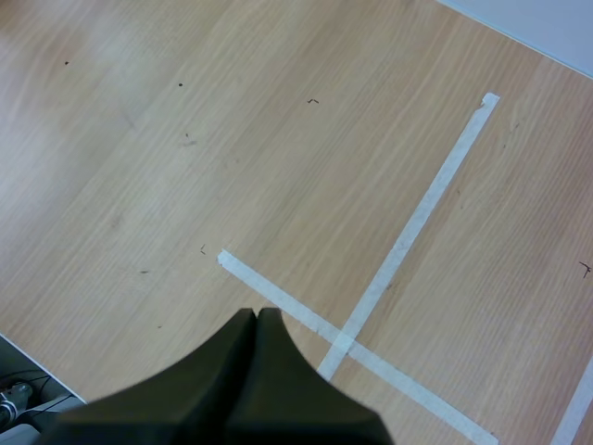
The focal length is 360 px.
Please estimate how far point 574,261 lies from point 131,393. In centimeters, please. 32.7cm.
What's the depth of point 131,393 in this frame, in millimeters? 60mm.
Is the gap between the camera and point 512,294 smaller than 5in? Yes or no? No.
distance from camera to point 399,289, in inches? 11.0in.
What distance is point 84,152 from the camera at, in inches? 12.1in.
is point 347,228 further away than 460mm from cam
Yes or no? No.
